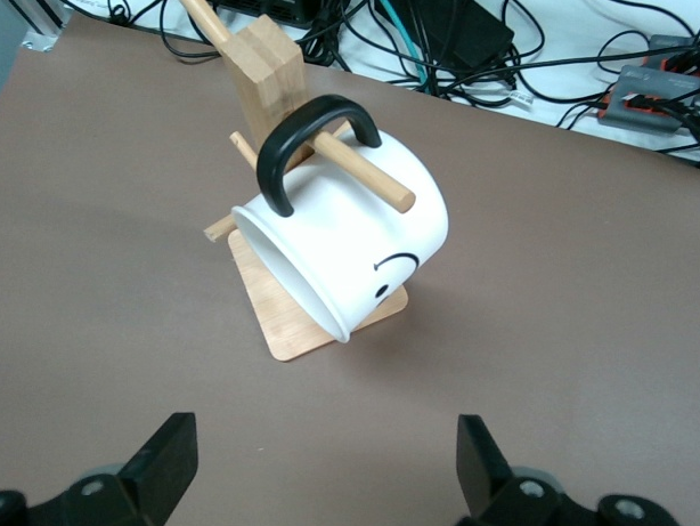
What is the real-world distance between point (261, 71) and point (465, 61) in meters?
0.473

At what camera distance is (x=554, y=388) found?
47.1 cm

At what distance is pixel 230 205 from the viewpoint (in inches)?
21.01

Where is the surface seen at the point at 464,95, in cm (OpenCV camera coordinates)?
(15.1, -22.1, 58.4)

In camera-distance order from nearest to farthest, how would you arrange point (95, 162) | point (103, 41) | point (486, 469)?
point (486, 469) → point (95, 162) → point (103, 41)

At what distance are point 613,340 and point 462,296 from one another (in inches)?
6.90

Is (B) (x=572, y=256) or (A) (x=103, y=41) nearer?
(B) (x=572, y=256)

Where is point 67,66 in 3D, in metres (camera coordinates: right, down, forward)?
(-0.376, -0.261, 0.592)

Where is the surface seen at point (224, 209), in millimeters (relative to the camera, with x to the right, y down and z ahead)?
(-151, -64, 533)

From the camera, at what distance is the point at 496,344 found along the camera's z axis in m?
0.485

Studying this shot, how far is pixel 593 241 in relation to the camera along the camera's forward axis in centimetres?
52.0

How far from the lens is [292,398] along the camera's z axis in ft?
1.538

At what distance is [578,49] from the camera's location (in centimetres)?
60.8

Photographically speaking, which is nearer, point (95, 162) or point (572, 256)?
point (572, 256)

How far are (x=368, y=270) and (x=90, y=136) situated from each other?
51.1 centimetres

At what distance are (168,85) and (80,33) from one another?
15.3 cm

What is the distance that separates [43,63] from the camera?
23.36 inches

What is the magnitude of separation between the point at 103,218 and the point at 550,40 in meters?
0.633

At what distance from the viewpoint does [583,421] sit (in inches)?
18.16

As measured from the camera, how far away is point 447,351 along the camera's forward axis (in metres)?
0.483

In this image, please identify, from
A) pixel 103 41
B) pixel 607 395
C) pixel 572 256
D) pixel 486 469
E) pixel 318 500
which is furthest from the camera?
pixel 103 41

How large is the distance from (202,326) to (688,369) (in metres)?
0.539

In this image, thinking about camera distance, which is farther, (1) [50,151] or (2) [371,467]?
(1) [50,151]
